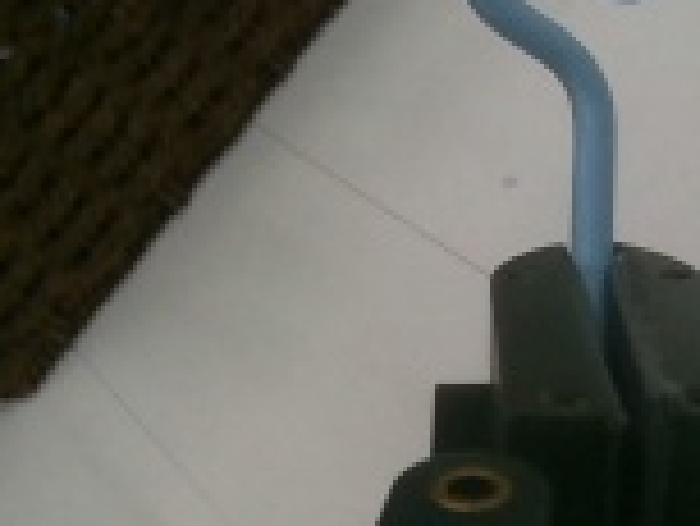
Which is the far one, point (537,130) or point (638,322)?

point (537,130)

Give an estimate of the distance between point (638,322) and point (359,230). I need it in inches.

approximately 8 in

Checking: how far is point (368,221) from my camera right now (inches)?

approximately 11 in

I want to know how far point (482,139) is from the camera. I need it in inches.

approximately 11 in

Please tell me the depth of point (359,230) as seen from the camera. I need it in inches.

approximately 11 in

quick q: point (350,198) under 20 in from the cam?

yes

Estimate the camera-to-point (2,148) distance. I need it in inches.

approximately 11 in

